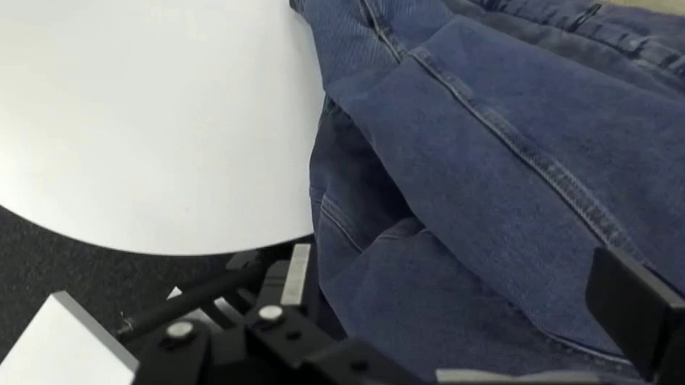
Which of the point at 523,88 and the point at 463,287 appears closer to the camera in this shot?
the point at 463,287

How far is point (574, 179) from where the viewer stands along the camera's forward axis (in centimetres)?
29.5

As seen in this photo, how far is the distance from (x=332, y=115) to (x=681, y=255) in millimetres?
391

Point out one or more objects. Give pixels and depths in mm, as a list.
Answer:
- jacket [513, 157]: 322 mm

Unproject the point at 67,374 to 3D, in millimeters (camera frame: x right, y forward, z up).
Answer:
(-377, 688, -251)

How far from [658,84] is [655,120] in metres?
0.063

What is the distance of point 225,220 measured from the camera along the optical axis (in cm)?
65.8

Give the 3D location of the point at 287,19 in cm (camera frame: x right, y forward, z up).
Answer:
(-6.8, 62.8, 21.7)

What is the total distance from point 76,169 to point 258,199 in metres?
0.274

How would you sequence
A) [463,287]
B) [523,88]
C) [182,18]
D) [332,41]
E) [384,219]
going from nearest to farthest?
[463,287], [523,88], [384,219], [332,41], [182,18]

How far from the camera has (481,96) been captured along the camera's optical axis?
1.236 ft

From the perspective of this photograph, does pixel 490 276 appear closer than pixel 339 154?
Yes

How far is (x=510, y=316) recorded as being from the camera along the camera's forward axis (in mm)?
305

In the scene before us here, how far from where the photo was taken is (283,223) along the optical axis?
0.639 meters

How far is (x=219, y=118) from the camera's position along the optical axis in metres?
0.653

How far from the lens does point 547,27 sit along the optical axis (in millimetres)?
440

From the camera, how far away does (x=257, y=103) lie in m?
0.641

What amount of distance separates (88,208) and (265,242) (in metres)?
0.266
